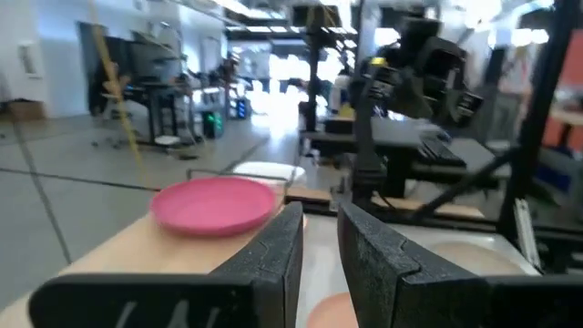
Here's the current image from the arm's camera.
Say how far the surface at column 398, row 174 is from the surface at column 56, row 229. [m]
~2.46 m.
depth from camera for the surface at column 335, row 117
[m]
~1.21 m.
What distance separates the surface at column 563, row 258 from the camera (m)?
~0.68 m.
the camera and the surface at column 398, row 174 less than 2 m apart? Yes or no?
Yes.
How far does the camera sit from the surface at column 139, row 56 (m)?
~3.85 m.
